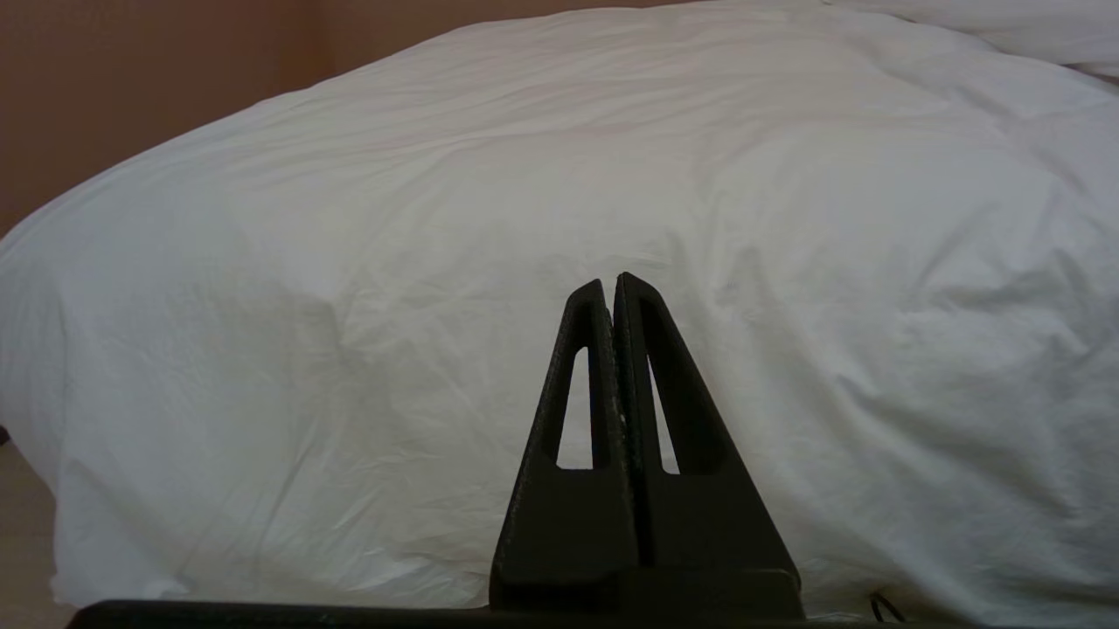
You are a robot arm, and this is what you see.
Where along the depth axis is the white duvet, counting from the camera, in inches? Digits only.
18.8
